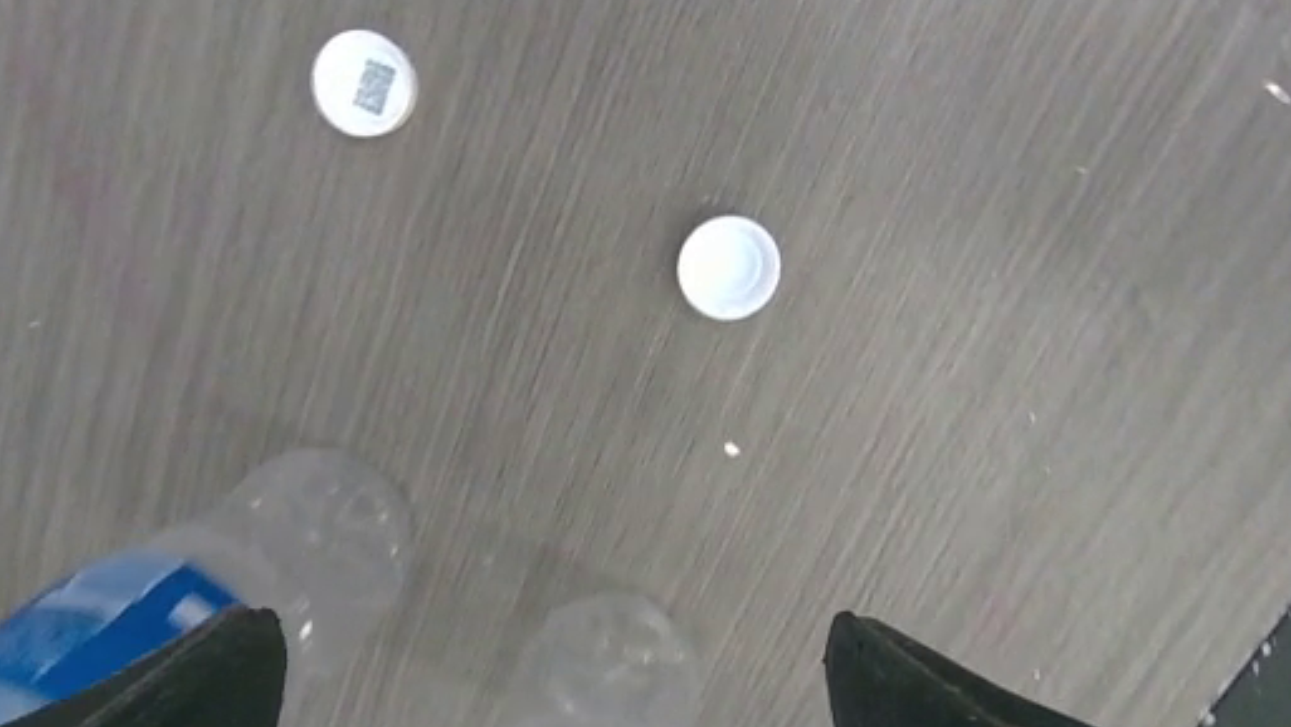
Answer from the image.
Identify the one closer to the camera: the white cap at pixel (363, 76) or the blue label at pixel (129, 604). Of the blue label at pixel (129, 604) and the white cap at pixel (363, 76), the one nearer the lens is the blue label.
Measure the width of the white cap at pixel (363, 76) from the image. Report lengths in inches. The physical width of the white cap at pixel (363, 76) comes out to 1.3 in.
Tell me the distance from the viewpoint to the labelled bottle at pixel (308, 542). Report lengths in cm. Relative to the camera, the labelled bottle at pixel (308, 542) sits at a depth of 29.8 cm.
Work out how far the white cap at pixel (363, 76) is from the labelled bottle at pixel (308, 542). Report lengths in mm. Going straight from the white cap at pixel (363, 76) to the labelled bottle at pixel (308, 542) covers 146 mm.
